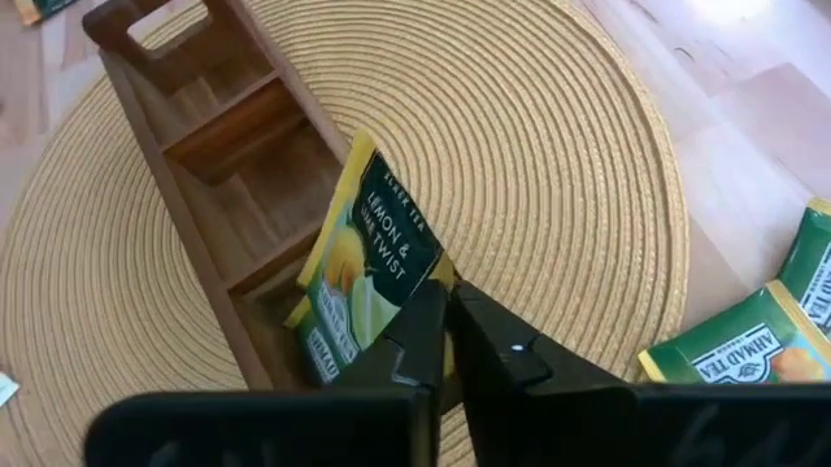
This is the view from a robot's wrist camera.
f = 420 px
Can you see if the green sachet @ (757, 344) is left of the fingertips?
No
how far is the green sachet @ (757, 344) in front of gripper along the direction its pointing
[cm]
Estimated 4.4 cm.
